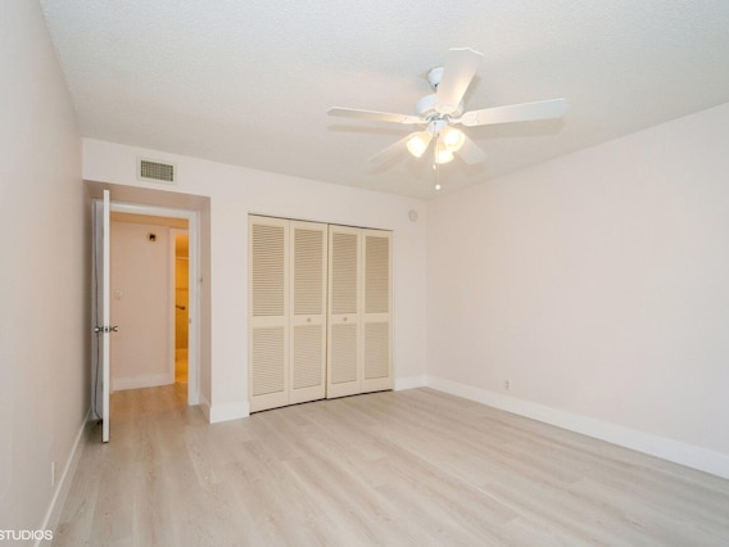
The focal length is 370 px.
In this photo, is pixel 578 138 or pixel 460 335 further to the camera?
pixel 460 335

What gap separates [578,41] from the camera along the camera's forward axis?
1957 millimetres

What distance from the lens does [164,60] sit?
208 centimetres

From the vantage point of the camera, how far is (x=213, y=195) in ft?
12.0

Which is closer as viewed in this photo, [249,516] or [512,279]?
[249,516]

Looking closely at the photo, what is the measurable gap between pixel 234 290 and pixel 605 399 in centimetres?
357

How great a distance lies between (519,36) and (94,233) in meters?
4.03

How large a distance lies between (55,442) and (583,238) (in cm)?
419

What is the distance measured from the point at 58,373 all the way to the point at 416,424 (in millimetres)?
2859

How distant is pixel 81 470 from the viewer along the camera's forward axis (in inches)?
101

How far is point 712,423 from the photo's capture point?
8.72 ft

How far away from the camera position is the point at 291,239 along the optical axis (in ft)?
13.7

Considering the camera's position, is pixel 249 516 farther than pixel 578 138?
No

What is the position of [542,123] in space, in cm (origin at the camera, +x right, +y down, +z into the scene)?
(137, -115, 288)

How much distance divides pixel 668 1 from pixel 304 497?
3.21m

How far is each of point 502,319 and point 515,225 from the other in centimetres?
103

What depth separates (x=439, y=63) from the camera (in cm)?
213

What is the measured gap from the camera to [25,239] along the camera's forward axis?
1508mm

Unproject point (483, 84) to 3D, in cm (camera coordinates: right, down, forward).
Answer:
(73, -118, 231)

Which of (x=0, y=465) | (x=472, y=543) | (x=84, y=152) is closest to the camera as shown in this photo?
(x=0, y=465)

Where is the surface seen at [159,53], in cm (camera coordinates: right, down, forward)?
(-113, -122, 202)

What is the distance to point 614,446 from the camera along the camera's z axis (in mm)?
3099

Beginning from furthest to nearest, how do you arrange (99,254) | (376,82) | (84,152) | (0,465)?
1. (99,254)
2. (84,152)
3. (376,82)
4. (0,465)
